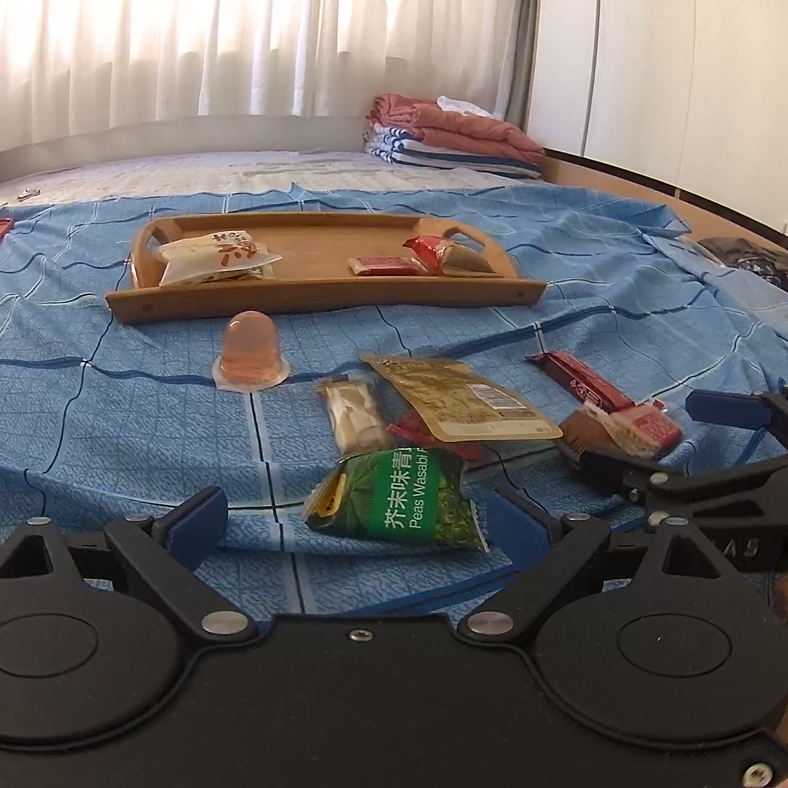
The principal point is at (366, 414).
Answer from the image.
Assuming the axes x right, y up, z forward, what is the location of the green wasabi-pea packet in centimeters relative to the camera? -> (1.5, -4.4, 16.6)
